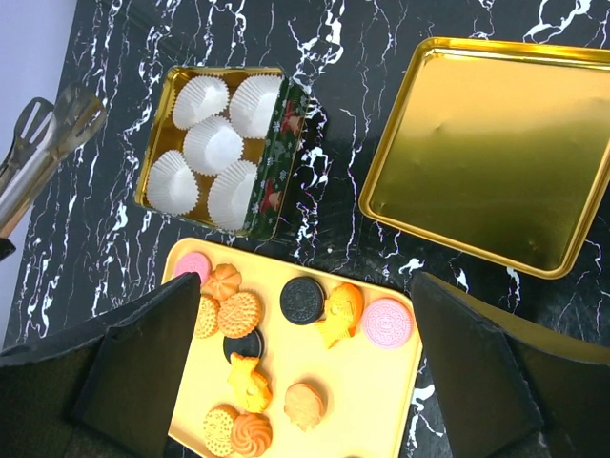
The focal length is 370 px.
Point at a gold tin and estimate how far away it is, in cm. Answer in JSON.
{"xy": [490, 166], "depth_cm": 31.0}
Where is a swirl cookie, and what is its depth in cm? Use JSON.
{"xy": [251, 433], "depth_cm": 35.8}
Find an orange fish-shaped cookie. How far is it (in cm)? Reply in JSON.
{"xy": [344, 307], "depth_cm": 33.4}
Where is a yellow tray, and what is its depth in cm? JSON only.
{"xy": [367, 381], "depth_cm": 33.2}
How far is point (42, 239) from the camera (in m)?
0.603
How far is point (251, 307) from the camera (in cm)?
38.1
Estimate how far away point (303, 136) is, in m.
0.399
